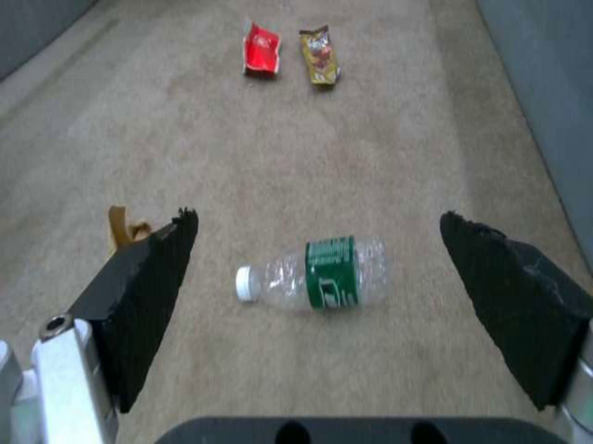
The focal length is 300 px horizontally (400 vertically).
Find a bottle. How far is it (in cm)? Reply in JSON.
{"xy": [340, 272], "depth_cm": 31.6}
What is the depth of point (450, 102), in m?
0.572
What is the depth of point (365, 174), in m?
0.487
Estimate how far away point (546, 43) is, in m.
0.456
